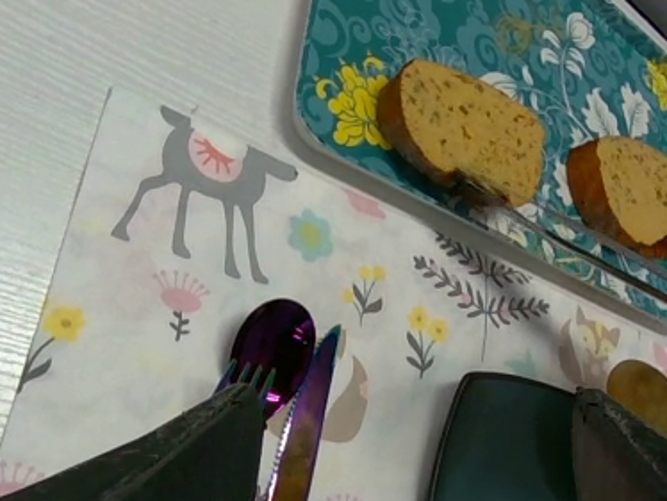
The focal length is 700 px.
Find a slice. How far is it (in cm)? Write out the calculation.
Position in the image: (459, 129)
Opposite edges: (380, 93), (541, 174)
Apparent size = sqrt((541 - 380)^2 + (174 - 93)^2) = 180 px
Physical size: about 11.0 cm
Depth = focal length * physical size / apparent size = 700 * 11.0 / 180 = 42.8 cm
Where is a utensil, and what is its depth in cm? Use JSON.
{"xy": [288, 487], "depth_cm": 31.8}
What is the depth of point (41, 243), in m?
0.272
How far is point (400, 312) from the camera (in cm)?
38.5
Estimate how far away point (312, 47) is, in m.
0.377
